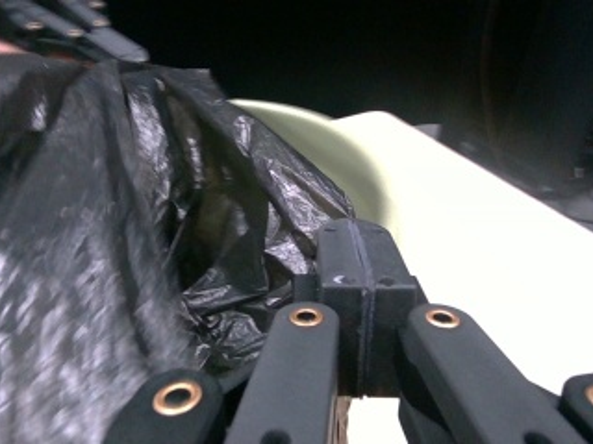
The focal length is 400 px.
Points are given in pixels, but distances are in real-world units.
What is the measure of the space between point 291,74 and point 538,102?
93.0 cm

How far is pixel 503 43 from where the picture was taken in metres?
1.423

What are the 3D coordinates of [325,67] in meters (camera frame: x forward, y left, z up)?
(1.334, -0.097, 0.514)

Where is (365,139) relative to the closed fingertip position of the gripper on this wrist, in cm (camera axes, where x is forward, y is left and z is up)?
(51.7, -9.7, 13.6)

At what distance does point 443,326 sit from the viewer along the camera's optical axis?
6.9cm

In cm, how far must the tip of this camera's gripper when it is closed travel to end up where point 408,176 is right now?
45.6

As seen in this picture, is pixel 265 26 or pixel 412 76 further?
pixel 412 76

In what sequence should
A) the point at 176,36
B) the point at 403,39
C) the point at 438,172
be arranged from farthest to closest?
1. the point at 403,39
2. the point at 176,36
3. the point at 438,172

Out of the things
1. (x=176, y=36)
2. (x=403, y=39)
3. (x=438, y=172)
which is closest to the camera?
(x=438, y=172)

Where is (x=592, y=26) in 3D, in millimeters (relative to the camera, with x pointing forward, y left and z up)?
(1269, -961, 636)

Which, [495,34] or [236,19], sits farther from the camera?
[495,34]

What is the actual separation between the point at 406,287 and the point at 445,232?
0.400m

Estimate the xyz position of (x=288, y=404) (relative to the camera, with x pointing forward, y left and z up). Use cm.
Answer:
(5.3, 0.1, -2.4)

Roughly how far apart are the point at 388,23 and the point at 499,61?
46.3cm

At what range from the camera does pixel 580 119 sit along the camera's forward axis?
4.669ft

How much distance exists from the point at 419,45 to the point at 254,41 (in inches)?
25.12

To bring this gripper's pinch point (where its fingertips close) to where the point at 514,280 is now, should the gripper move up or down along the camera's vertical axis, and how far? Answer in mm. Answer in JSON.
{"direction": "down", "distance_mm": 51}

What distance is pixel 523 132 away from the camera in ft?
5.065

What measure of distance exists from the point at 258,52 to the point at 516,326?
110.0 cm

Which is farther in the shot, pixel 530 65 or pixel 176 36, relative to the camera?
pixel 530 65

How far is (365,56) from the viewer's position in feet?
4.521

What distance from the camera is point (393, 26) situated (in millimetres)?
1363

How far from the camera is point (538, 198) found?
5.412ft

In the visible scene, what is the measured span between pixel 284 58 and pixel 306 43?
0.086 meters

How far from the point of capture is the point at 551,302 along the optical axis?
36.8 centimetres

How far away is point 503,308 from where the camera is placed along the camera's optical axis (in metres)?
0.365

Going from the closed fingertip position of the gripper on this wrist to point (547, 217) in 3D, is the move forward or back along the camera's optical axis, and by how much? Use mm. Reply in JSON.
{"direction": "forward", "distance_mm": 354}
